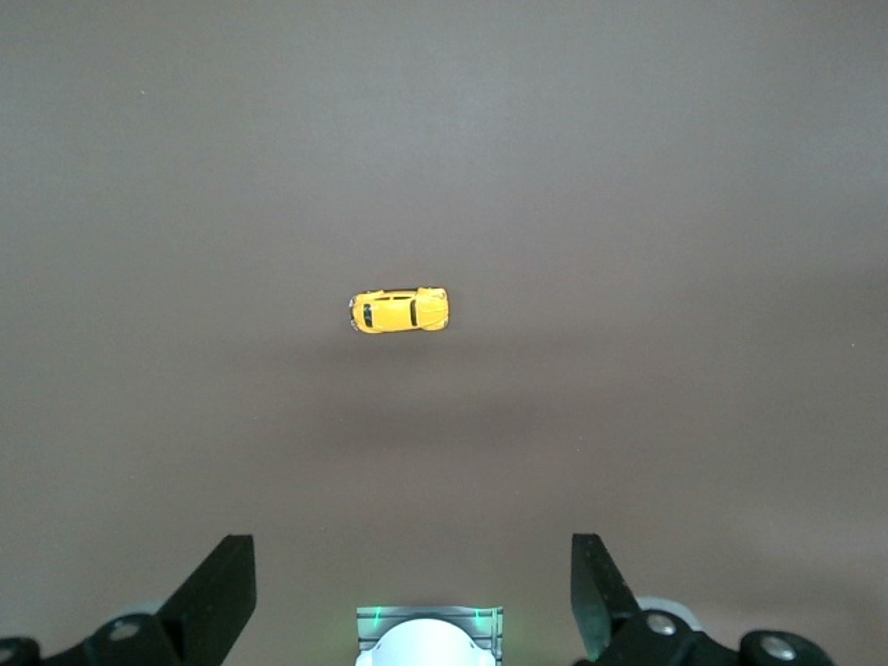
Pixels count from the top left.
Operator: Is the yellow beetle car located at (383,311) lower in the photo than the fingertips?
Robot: No.
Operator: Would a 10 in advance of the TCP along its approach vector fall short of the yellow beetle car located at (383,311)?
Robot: Yes.
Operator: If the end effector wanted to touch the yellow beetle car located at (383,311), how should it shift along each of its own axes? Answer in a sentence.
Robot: The TCP reaches the yellow beetle car located at (383,311) after a tool-frame translation of 2.4 in left, 2.2 in up and 16.8 in forward.
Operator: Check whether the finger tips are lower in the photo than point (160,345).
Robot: Yes.
